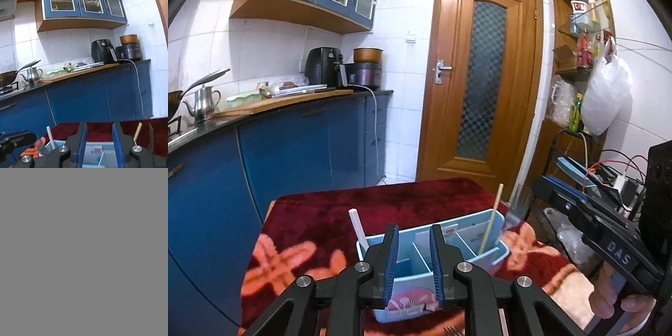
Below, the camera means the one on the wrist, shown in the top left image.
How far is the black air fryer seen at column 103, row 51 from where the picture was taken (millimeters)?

1239

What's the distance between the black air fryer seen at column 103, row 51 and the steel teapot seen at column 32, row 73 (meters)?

0.732

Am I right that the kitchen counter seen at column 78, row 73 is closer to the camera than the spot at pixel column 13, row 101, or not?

nope

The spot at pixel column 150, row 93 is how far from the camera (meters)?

1.425

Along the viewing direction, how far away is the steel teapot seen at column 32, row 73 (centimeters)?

110.7

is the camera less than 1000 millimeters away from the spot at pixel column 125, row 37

nope

